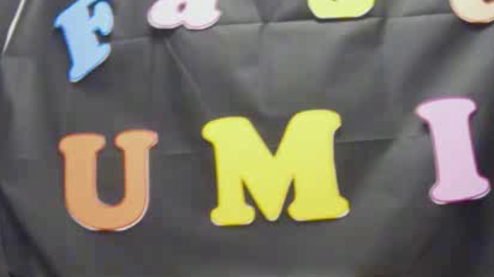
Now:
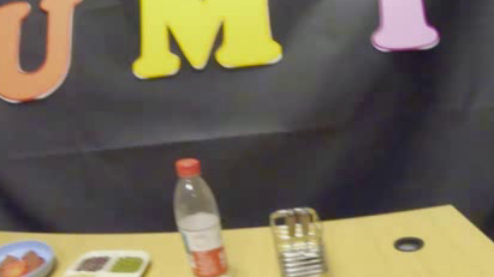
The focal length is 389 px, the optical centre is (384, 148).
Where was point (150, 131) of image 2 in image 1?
[228, 271]
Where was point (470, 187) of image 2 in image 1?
out of view
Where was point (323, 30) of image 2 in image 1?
[385, 186]
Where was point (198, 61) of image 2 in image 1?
[272, 214]
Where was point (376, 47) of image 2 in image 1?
[434, 200]
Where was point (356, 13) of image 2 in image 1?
[414, 168]
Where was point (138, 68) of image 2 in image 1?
[216, 216]
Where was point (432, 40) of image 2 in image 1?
[484, 189]
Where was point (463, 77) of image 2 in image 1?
out of view
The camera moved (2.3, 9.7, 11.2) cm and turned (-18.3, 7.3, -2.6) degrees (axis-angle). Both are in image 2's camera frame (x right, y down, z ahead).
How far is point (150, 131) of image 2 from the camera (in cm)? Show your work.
In image 1: (228, 271)
Lens distortion: too large to triangulate
Depth ≈ 78.5 cm
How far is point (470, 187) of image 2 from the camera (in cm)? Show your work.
In image 1: out of view, so can't triangulate
Depth ≈ 99.8 cm
